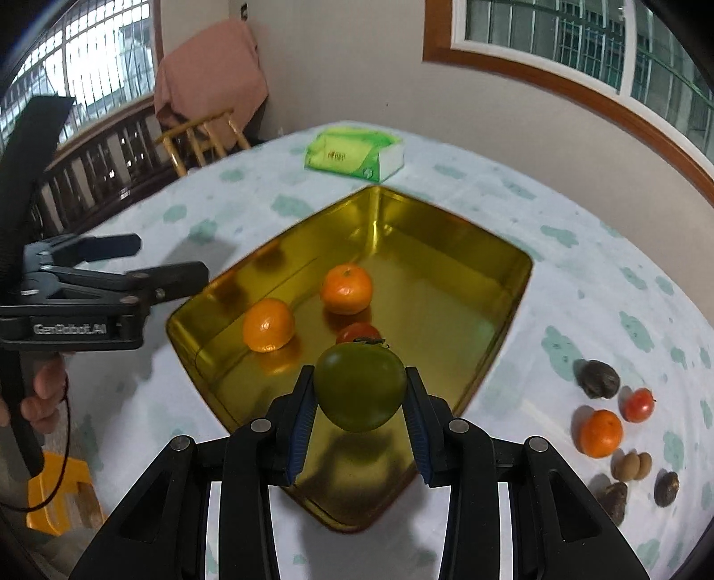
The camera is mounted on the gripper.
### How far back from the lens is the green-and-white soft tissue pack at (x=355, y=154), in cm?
34.2cm

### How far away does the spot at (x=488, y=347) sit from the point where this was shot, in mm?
196mm

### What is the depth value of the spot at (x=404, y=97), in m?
0.943m

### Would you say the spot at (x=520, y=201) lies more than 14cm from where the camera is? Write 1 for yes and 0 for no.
1

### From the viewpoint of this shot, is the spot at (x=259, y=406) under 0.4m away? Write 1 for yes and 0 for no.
1

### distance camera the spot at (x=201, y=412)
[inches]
6.4in

